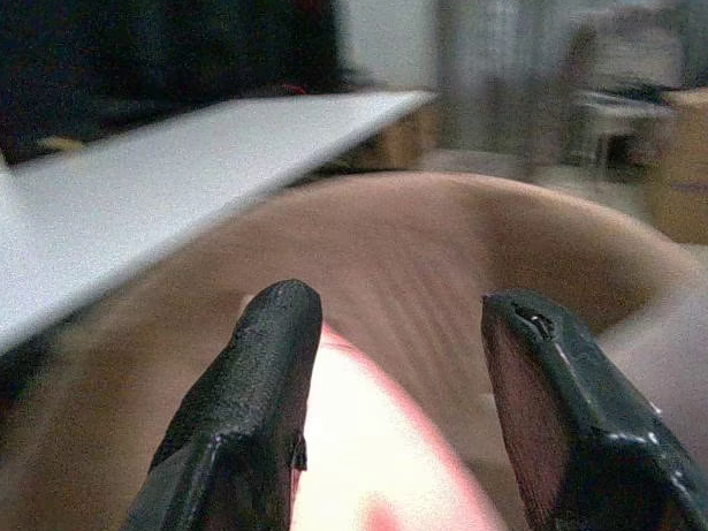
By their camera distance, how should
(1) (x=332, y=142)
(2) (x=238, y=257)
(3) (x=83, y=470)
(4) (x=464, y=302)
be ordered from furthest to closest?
(1) (x=332, y=142), (4) (x=464, y=302), (2) (x=238, y=257), (3) (x=83, y=470)

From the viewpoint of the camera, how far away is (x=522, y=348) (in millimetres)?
76

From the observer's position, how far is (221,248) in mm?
504

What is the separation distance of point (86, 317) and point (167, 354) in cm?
8.8

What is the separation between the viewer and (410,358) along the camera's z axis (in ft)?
1.897

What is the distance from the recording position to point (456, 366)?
25.01 inches

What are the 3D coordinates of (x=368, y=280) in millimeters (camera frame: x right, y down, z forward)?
(18, 18, 567)

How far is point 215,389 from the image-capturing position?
6.4 cm

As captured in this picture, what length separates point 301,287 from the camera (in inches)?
3.73

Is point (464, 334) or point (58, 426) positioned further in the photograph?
point (464, 334)

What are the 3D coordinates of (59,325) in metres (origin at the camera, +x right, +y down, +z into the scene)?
(-0.265, 0.054, 0.426)

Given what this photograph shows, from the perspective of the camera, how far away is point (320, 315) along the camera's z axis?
101mm

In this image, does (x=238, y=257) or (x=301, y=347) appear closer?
(x=301, y=347)

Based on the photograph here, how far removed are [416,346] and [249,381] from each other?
0.537 metres

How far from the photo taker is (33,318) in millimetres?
426

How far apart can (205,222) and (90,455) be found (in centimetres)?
32.3

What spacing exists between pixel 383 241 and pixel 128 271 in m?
0.295

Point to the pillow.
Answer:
[381, 465]
